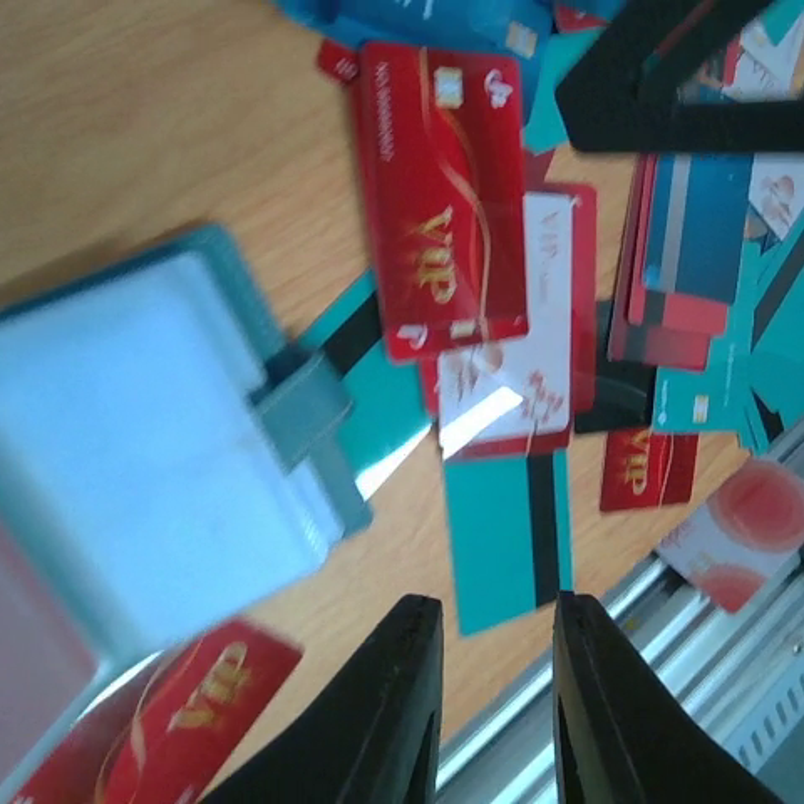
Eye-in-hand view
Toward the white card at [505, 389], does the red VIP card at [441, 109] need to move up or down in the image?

Down.

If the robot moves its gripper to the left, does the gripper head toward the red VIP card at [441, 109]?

Yes.

